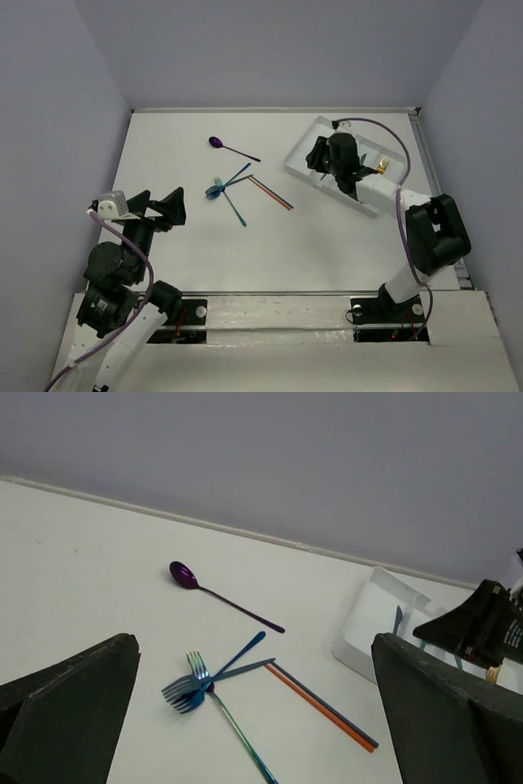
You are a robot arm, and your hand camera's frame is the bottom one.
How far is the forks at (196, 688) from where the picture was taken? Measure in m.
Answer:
0.496 m
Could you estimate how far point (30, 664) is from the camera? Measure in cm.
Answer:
45.4 cm
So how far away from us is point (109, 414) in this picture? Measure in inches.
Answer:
25.2 in
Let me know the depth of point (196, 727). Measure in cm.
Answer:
47.2 cm
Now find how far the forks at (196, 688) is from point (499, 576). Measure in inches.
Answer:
35.4 in
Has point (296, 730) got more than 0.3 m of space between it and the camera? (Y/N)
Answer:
Y
